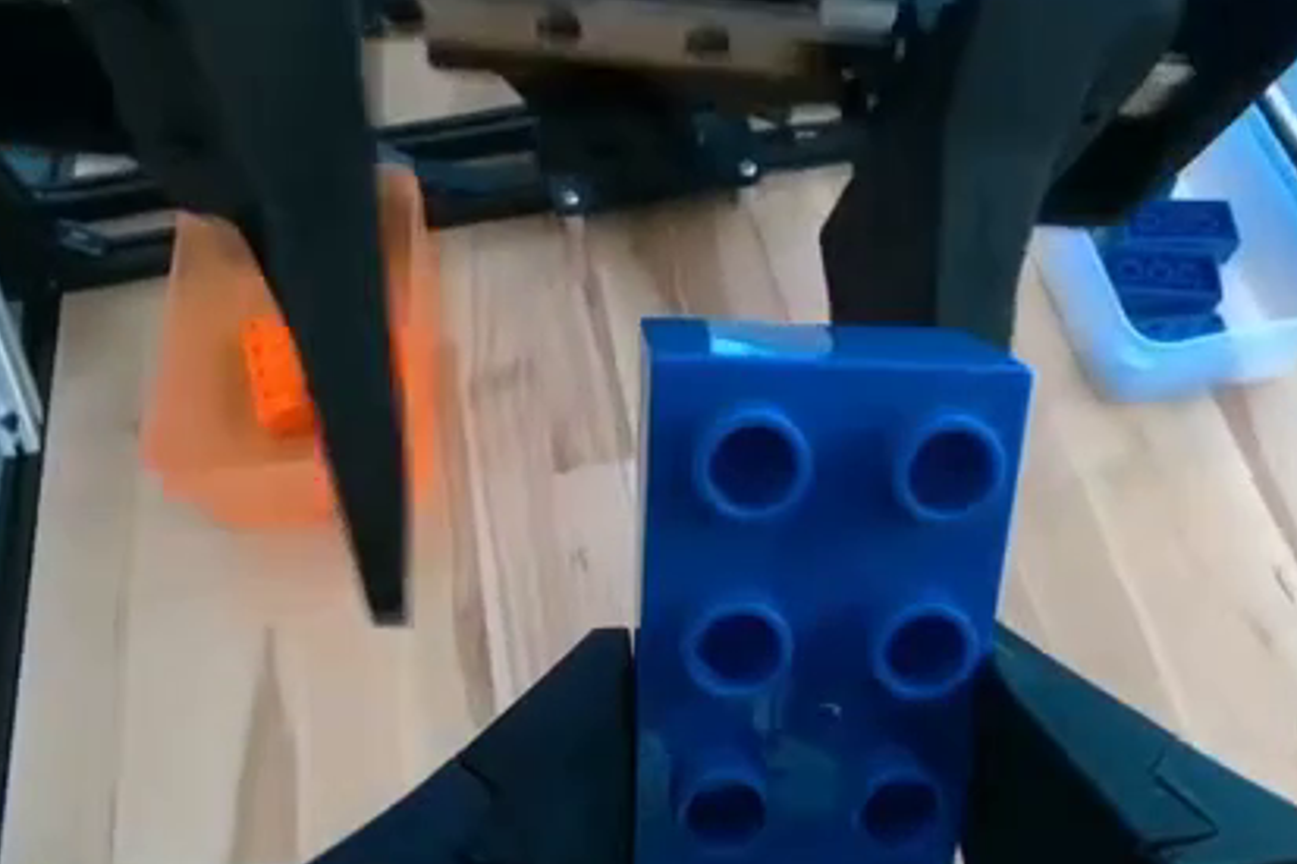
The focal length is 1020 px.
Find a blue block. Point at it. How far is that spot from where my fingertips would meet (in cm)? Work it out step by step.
Where the fingertips would meet: pixel (783, 666), depth ≈ 10.9 cm
Blue block: pixel (830, 453), depth ≈ 8.7 cm
Ahead = object depth − fingertip depth = 8.7 − 10.9 = -2.2 cm
Right of the fingertips ≈ 0.2 cm
Down from the fingertips ≈ -2.2 cm
Distance = √(ahead² + right² + down²) = √((-2.2)² + 0.2² + (-2.2)²) = 3.1 cm
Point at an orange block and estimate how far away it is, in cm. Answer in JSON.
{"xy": [230, 416], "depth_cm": 54.9}
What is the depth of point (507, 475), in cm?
53.3
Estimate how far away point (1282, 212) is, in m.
0.539
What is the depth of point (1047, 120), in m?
0.130
